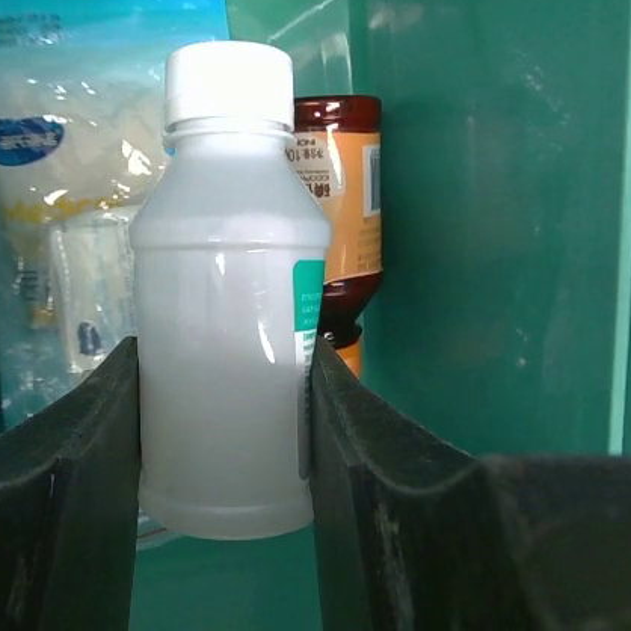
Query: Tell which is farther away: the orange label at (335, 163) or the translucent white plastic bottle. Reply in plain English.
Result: The orange label lies farther out.
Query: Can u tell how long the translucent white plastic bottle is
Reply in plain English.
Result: Best guess, 3.9 inches.
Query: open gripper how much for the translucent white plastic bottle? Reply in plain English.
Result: I'd say 1.6 inches.
